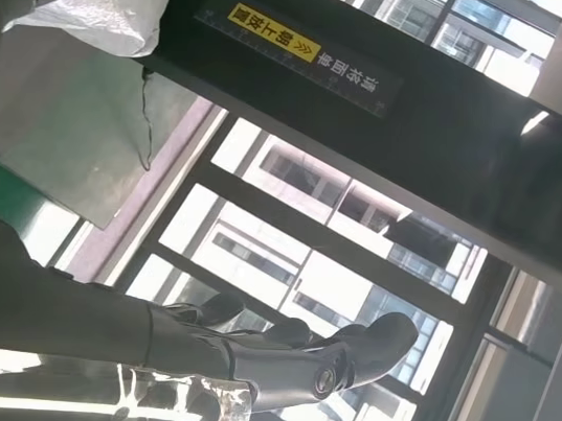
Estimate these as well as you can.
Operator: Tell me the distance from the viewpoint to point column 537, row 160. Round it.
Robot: Approximately 39 cm
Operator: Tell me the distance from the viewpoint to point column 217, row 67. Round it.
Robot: Approximately 41 cm
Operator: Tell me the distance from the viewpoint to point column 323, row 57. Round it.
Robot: Approximately 41 cm
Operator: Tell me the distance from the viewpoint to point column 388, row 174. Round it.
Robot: Approximately 39 cm
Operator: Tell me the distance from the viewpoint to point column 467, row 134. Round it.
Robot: Approximately 40 cm
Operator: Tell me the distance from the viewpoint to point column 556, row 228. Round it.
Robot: Approximately 38 cm
